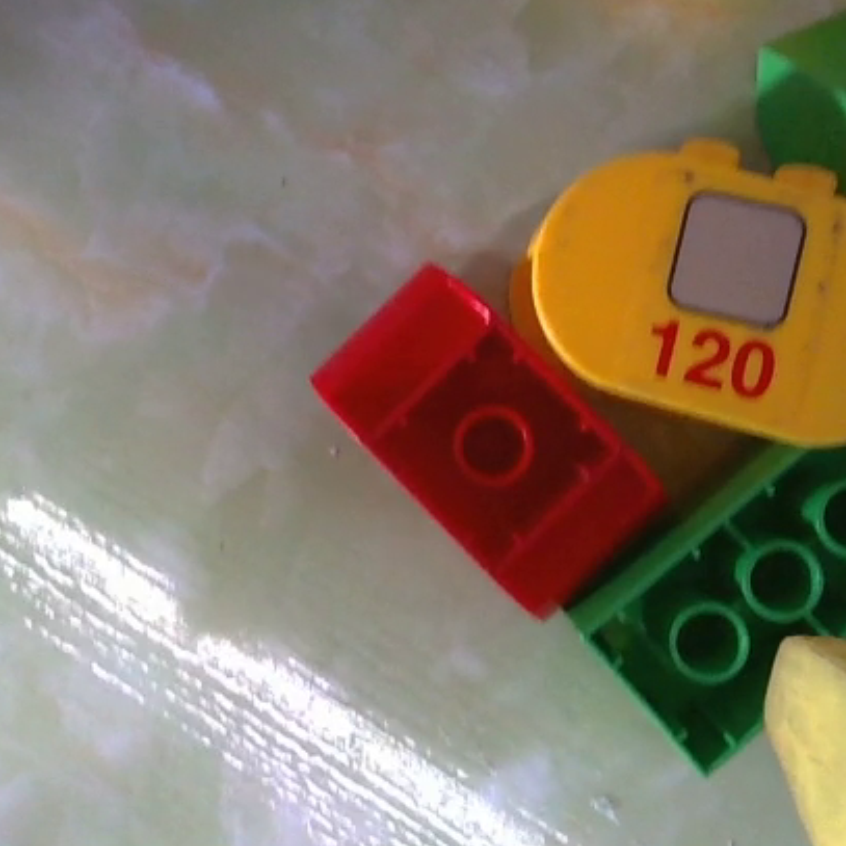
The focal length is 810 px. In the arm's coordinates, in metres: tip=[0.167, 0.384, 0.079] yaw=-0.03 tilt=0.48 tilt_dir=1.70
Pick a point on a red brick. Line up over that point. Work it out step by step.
Red brick: pixel (489, 435)
Going straight down, the gripper lands at: (393, 571)
Offset right in the picture ≈ 0.018 m
Offset up in the picture ≈ 0.028 m
Picture right, in the arm's axes = (cos(yaw), sin(yaw)) = (cos(-0.03), sin(-0.03)) = (1.000, -0.030)
Picture up, in the arm's axes = (-sin(yaw), cos(yaw)) = (0.030, 1.000)
Move = offset right · picture right + offset up · picture up = 0.018 · (1.000, -0.030) + 0.028 · (0.030, 1.000) = (0.019, 0.027) m
Target = tip + move = (0.167, 0.384) + (0.019, 0.027) = (0.186, 0.411) m
Distance to move = √(0.019² + 0.027²) = 0.033 m
Already lined up (within 0.02 m)? 0.033 ≥ 0.02, so no
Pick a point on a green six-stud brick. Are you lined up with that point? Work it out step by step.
Green six-stud brick: pixel (774, 578)
Going straight down, the gripper lands at: (393, 571)
Offset right in the picture ≈ 0.066 m
Offset up in the picture ≈ 0.002 m
Picture right, in the arm's axes = (cos(yaw), sin(yaw)) = (cos(-0.03), sin(-0.03)) = (1.000, -0.030)
Picture up, in the arm's axes = (-sin(yaw), cos(yaw)) = (0.030, 1.000)
Move = offset right · picture right + offset up · picture up = 0.066 · (1.000, -0.030) + 0.002 · (0.030, 1.000) = (0.066, 0.000) m
Target = tip + move = (0.167, 0.384) + (0.066, 0.000) = (0.233, 0.384) m
Distance to move = √(0.066² + 0.000²) = 0.066 m
Lined up (within 0.02 m)? 0.066 ≥ 0.02, so no
